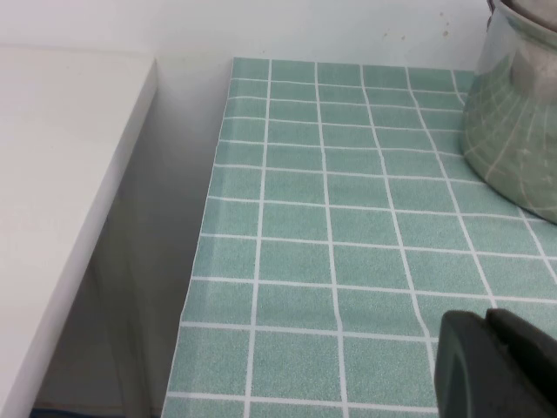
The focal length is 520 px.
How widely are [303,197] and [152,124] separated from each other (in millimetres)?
302

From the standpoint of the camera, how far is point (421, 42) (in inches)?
22.30

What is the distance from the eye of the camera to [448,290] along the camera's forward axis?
33.3 cm

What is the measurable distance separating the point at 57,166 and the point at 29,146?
40mm

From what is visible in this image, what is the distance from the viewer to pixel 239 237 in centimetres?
35.9

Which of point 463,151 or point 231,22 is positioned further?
point 231,22

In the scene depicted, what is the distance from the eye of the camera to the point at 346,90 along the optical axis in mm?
539

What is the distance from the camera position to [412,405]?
0.271m

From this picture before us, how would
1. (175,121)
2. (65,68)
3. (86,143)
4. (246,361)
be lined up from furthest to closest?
(175,121) > (65,68) > (86,143) > (246,361)

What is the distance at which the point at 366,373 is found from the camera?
28.3cm

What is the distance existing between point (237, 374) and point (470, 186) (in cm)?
24.9

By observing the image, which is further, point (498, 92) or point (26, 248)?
point (498, 92)

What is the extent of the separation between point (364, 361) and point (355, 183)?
0.542ft

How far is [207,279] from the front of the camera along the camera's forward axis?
32.7 cm

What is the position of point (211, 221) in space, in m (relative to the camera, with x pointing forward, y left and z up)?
(0.369, 0.045, -0.004)

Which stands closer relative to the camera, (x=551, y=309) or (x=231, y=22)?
(x=551, y=309)

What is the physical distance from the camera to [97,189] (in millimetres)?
394

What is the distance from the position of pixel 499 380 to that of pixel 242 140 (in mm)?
388

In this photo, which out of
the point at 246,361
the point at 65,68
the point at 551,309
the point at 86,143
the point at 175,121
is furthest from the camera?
the point at 175,121

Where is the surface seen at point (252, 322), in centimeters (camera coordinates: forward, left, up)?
(30.4, 1.3, -6.2)

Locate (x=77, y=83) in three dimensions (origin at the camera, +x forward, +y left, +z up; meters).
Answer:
(0.518, 0.193, 0.130)

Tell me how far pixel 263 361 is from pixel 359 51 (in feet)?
1.311

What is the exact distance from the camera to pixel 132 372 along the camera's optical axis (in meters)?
0.860
